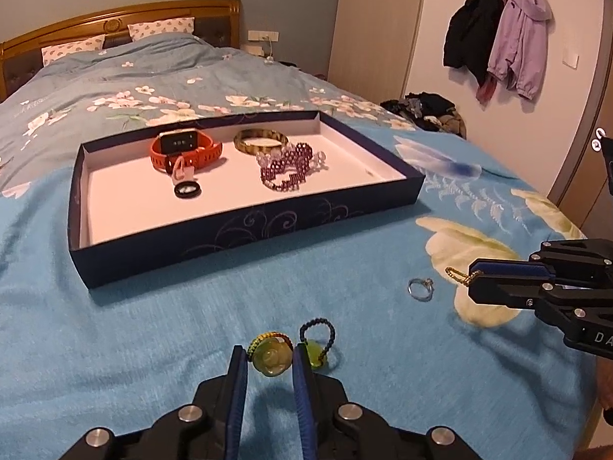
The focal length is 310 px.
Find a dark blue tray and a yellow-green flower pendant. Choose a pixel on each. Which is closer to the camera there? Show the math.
Dark blue tray: at (245, 239), depth ≈ 20.6 cm
Yellow-green flower pendant: at (272, 360), depth ≈ 12.4 cm
Depths: 12.4 < 20.6
Closer: yellow-green flower pendant
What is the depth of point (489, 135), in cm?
122.3
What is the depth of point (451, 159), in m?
0.384
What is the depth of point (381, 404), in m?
0.137
